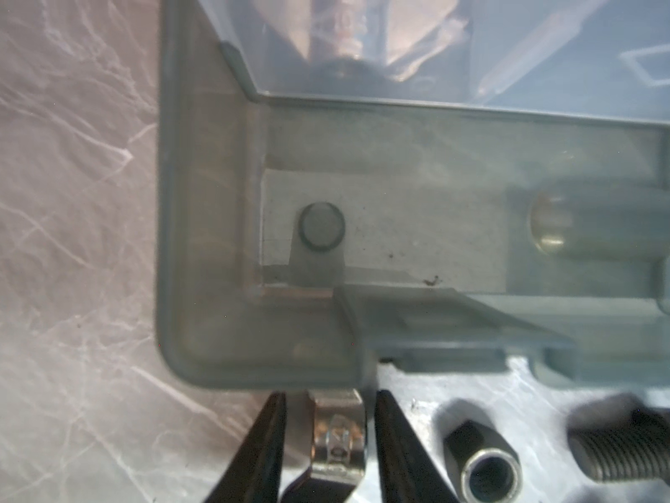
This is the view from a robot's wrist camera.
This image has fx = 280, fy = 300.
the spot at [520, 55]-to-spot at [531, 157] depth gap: 31 mm
